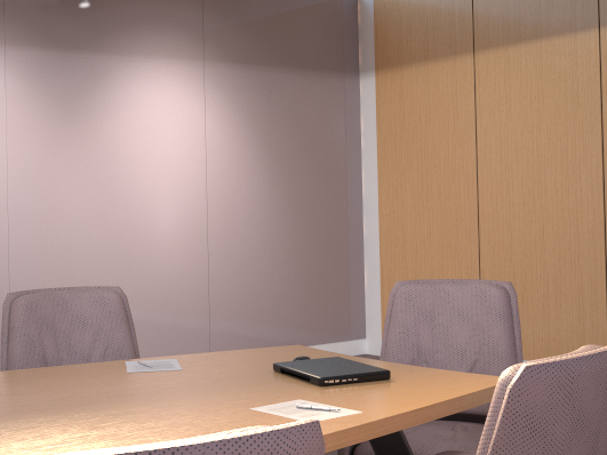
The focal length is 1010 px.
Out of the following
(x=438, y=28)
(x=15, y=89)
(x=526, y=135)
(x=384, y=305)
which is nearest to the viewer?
(x=15, y=89)

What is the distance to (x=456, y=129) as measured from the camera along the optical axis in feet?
25.1

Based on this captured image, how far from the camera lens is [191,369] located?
3.14m

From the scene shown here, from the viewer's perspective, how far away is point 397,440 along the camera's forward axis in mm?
2823

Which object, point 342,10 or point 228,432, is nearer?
point 228,432

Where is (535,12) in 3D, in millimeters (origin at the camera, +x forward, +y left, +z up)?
(7043, -1611, 1498)

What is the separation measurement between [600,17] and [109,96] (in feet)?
11.0

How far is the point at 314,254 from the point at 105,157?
6.60ft

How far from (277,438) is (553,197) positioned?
19.4 feet

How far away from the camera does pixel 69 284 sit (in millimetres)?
6873

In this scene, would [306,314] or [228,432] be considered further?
[306,314]

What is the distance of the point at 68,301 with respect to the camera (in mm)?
3868

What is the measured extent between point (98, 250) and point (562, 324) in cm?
322

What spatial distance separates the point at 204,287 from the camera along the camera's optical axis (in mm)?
7549

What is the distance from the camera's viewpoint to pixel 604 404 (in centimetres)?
204

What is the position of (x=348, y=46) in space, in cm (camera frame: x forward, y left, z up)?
(843, -37, 151)

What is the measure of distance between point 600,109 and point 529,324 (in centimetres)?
158

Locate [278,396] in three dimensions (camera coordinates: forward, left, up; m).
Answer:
(2.68, 0.07, -0.44)

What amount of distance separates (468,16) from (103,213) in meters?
3.05

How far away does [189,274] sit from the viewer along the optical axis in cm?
747

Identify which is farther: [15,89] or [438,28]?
[438,28]

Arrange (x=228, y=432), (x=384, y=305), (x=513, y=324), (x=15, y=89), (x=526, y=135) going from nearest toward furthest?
(x=228, y=432) < (x=513, y=324) < (x=15, y=89) < (x=526, y=135) < (x=384, y=305)

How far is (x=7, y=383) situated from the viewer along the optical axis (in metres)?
2.95
